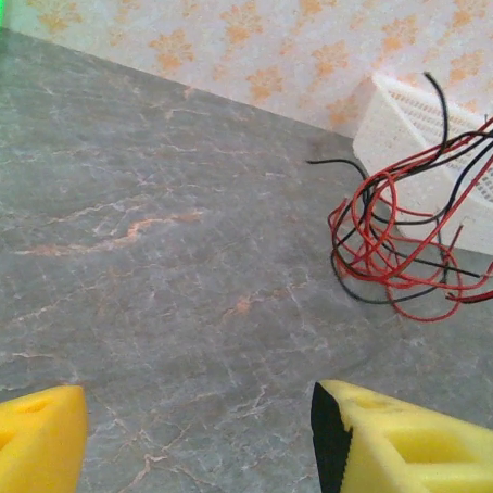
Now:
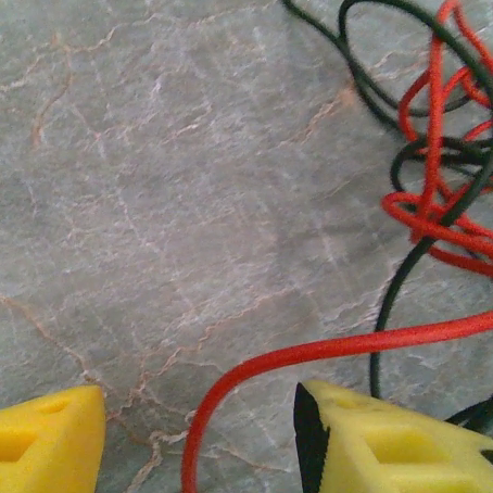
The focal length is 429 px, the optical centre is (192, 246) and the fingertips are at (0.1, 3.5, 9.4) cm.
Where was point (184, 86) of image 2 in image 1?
[164, 295]
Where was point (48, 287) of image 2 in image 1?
[100, 377]
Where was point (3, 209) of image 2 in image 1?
[83, 340]
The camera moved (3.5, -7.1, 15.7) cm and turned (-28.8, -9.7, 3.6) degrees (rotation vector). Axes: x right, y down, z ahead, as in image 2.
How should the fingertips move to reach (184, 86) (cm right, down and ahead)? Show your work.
Match in image 1: (164, 295)
Lens distortion: small
Without the rotation = (164, 295) rotated by (28.8, 9.7, -3.6) degrees = (235, 69)
Shift in x = 235 − 184 = 51 px
Pixels from centre = 235 − 192 = 43 px
Depth = (focal length × move right − pixels from centre × move ahead) ÷ shift = (429 × 3.5 − 43 × 15.7) ÷ 51 = (1501.5 − 675.1) ÷ 51 = 826.4 ÷ 51 = 16.2 cm
Right of the camera = (x − centre x) × depth ÷ focal length = (184 − 192) × 16.2 ÷ 429 = -0.3 cm
Down from the camera = (y − centre y) × depth ÷ focal length = (86 − 246) × 16.2 ÷ 429 = -6.0 cm
Offset = (right, down, depth) − fingertips = (-0.3, -6.0, 16.2) − (0.1, 3.5, 9.4) = (-0.4, -9.5, 6.8) cm
Would closing now pinch that exact spot? no
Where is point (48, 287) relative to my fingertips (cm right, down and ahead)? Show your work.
Match in image 1: (100, 377)
Lens distortion: small
Without the rotation = (100, 377) rotated by (28.8, 9.7, -3.6) degrees = (178, 158)
Shift in x = 178 − 48 = 130 px
Pixels from centre = 178 − 192 = -14 px
Depth = (focal length × move right − pixels from centre × move ahead) ÷ shift = (429 × 3.5 − (-14) × 15.7) ÷ 130 = (1501.5 − (-219.8)) ÷ 130 = 1721.3 ÷ 130 = 13.2 cm
Right of the camera = (x − centre x) × depth ÷ focal length = (48 − 192) × 13.2 ÷ 429 = -4.4 cm
Down from the camera = (y − centre y) × depth ÷ focal length = (287 − 246) × 13.2 ÷ 429 = 1.3 cm
Offset = (right, down, depth) − fingertips = (-4.4, 1.3, 13.2) − (0.1, 3.5, 9.4) = (-4.5, -2.2, 3.8) cm
Would closing now pinch that exact spot? no
